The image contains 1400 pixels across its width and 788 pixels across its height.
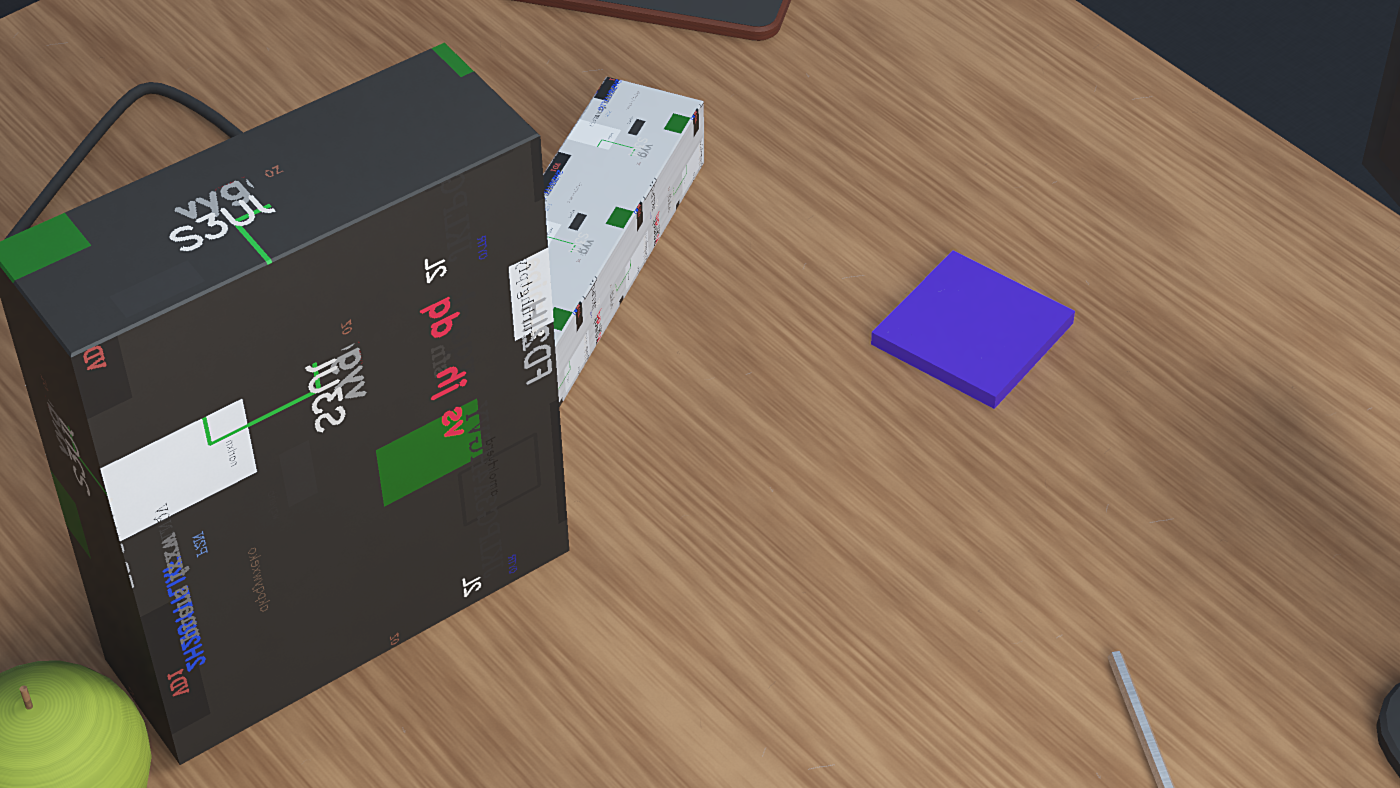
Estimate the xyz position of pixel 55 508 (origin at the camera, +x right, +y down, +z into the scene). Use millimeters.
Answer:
(-252, 45, 1016)

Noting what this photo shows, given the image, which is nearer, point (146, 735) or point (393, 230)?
point (393, 230)

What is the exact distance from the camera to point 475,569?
96.9 centimetres

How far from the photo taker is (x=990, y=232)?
111.8cm

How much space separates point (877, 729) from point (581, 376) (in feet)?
0.69

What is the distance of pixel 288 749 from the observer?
3.077ft

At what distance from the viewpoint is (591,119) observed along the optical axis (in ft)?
3.65

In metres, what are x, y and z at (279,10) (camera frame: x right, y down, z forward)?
(-0.198, -0.180, 1.225)

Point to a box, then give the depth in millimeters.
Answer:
[299,392], 849 millimeters

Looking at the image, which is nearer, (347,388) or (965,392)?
(347,388)

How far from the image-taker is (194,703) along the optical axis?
3.004ft

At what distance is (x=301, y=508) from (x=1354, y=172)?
1.48 m

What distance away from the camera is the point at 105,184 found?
114.3cm

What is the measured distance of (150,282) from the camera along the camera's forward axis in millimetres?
798

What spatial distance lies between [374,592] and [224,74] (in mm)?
349

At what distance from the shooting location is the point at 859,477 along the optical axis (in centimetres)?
102.4

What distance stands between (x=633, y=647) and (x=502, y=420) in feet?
0.35

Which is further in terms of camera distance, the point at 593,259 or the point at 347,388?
the point at 593,259
